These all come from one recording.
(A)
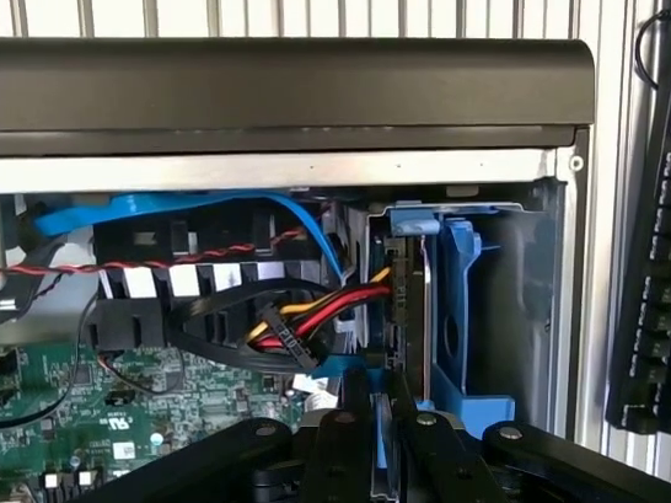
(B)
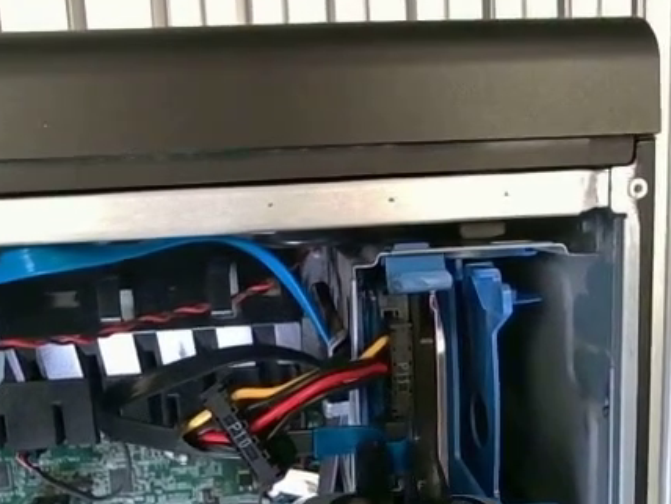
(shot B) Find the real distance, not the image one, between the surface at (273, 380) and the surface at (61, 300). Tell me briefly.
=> About 0.08m.
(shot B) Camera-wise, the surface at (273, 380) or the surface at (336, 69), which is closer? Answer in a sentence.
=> That's the surface at (336, 69).
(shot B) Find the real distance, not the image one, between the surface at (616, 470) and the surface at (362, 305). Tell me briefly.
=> Around 0.08m.
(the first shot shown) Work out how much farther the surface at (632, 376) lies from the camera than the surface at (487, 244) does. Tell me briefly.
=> 0.13m behind.
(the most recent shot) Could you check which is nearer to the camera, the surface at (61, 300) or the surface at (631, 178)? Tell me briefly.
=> Closer: the surface at (631, 178)
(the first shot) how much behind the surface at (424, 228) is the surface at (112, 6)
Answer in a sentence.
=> Depth difference is 0.13m.
